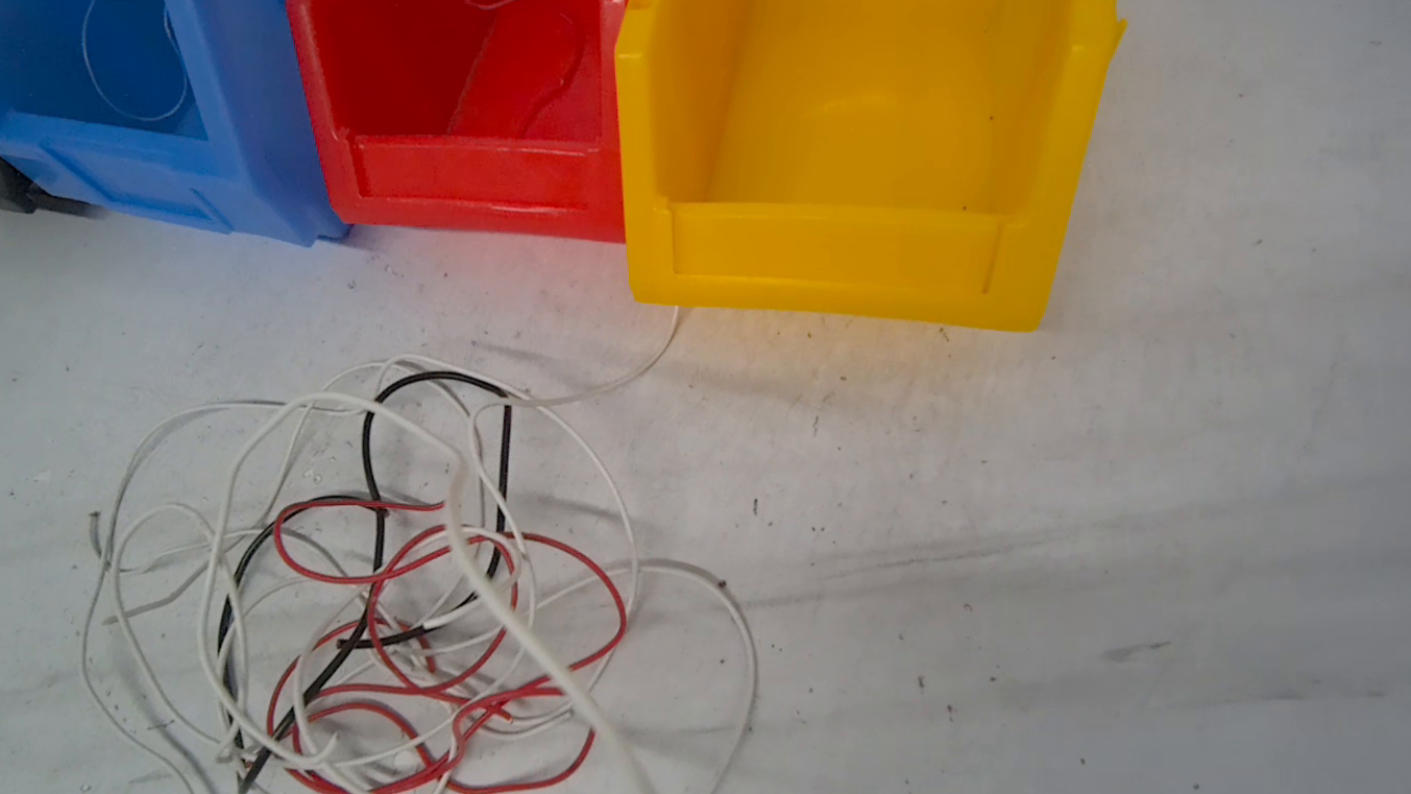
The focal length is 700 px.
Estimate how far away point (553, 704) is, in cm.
20.9
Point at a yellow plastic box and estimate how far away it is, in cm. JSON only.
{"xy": [873, 27], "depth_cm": 27.6}
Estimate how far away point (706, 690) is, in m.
0.20
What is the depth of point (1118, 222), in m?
0.23
